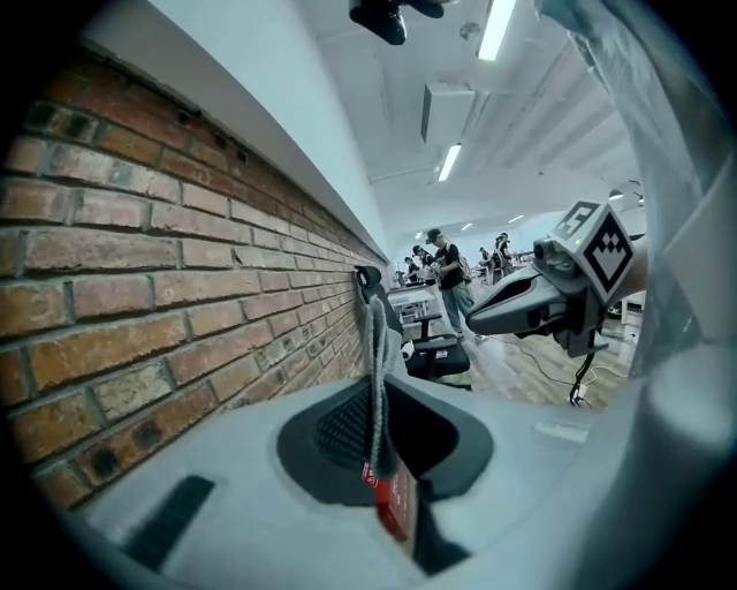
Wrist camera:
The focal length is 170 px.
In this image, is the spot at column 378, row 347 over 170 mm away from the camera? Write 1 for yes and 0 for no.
0
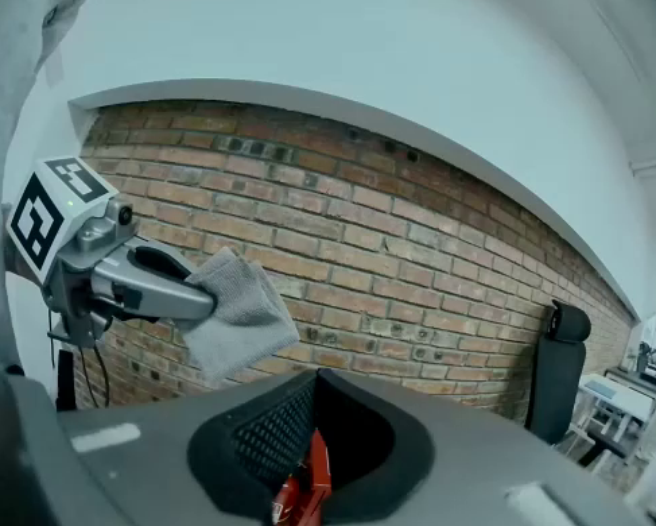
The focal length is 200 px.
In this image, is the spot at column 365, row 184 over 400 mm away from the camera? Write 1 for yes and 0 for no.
1
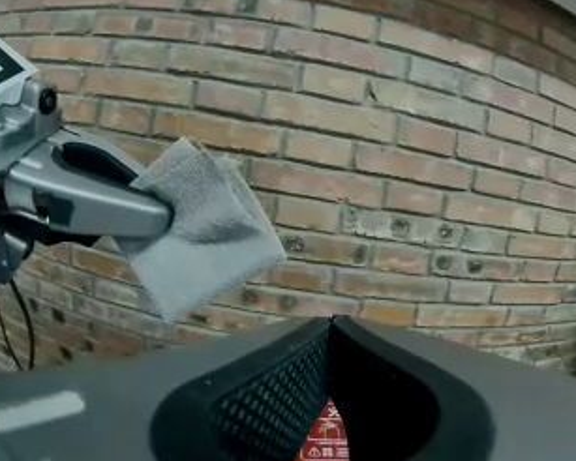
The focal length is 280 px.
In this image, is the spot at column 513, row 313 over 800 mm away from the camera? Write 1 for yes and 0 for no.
0
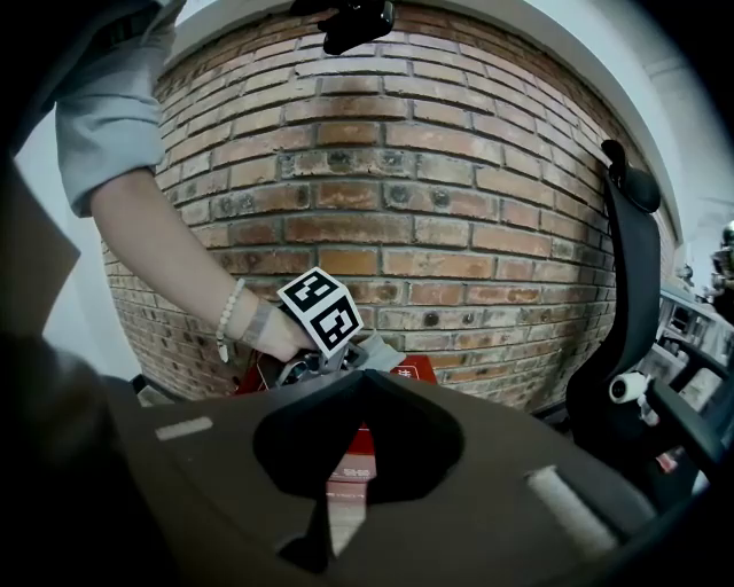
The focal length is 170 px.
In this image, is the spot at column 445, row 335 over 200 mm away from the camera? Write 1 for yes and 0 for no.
1
